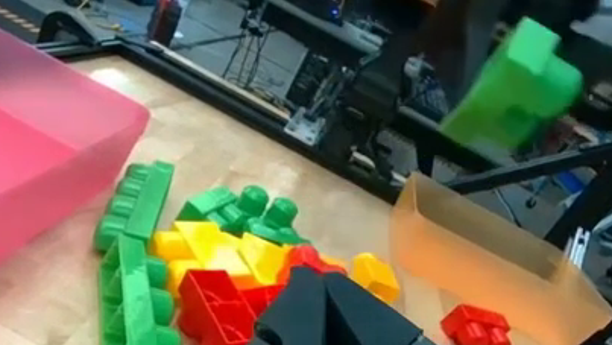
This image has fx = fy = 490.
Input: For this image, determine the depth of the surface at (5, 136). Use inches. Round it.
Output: 16
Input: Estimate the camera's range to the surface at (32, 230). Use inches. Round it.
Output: 12
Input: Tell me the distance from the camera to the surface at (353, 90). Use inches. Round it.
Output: 29
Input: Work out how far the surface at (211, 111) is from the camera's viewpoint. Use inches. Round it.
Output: 29
